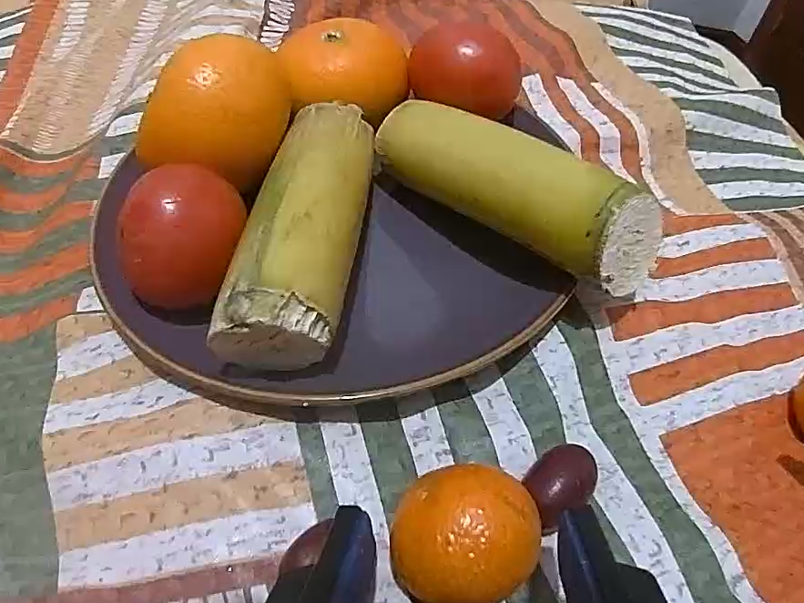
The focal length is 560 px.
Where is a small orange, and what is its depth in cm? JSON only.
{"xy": [465, 536], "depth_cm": 11.8}
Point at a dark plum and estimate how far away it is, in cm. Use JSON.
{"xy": [561, 477], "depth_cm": 14.5}
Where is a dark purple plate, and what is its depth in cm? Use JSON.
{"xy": [432, 330], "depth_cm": 17.3}
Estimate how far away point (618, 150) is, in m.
0.251
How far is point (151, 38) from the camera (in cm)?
25.9
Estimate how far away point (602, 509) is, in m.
0.153
